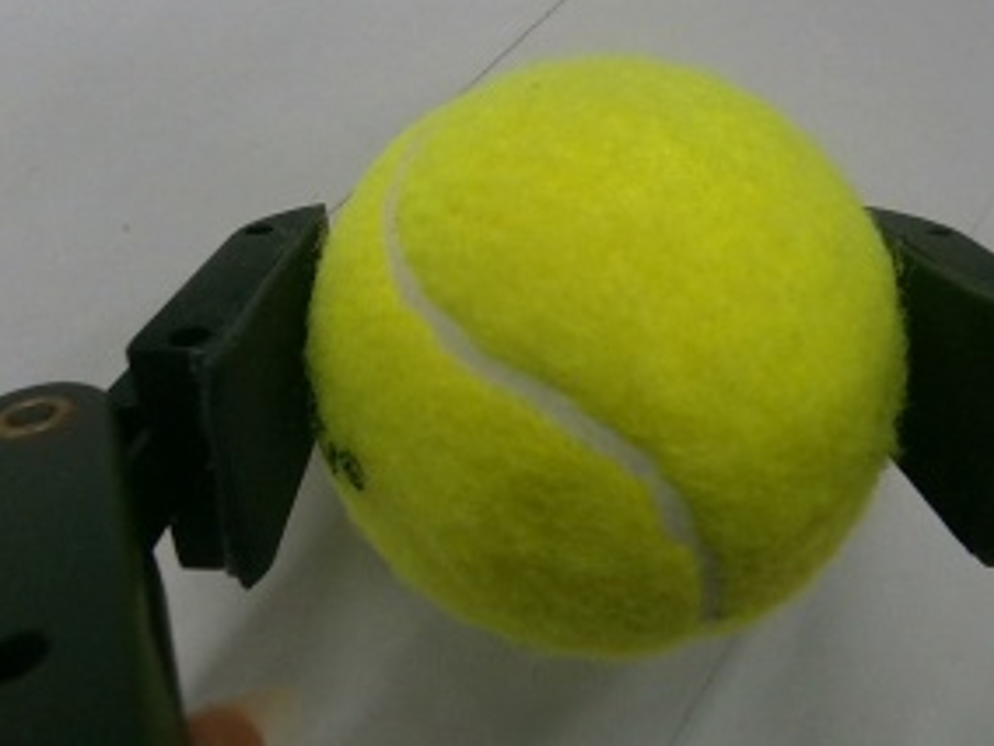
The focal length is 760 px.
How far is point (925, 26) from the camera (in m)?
0.166
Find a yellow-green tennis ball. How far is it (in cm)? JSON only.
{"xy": [607, 337], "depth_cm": 5.4}
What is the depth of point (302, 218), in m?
0.098
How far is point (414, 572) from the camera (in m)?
0.067
